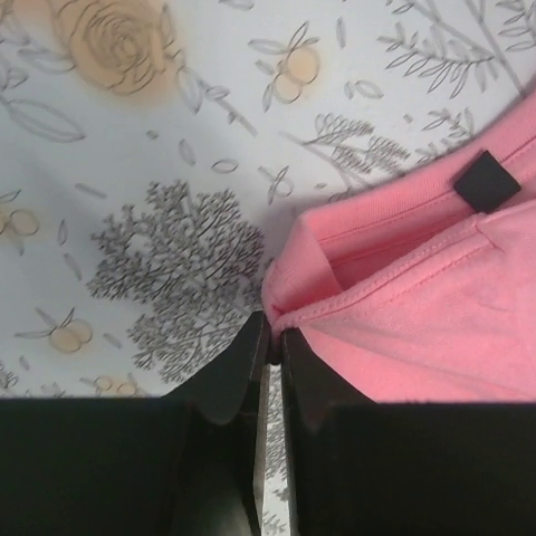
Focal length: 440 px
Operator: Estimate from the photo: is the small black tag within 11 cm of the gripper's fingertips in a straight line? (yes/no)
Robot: yes
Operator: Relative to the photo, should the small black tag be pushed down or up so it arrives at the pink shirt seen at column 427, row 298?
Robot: down
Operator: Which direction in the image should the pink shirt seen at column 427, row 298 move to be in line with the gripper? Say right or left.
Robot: left
